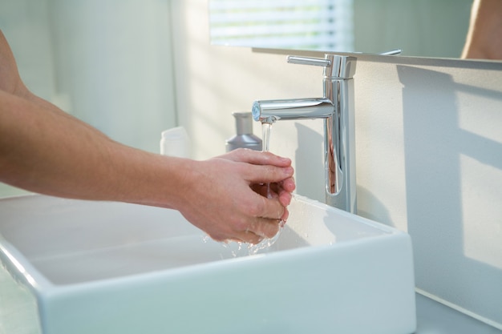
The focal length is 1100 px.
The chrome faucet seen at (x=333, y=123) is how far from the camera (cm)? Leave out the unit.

144.1

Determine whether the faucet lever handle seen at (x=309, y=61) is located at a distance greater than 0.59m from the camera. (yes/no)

yes

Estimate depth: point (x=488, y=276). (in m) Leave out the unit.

1.323

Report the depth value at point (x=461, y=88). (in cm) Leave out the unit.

131.9

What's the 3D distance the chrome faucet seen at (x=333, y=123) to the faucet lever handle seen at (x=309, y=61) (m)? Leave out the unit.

0.090

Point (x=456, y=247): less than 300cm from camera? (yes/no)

yes

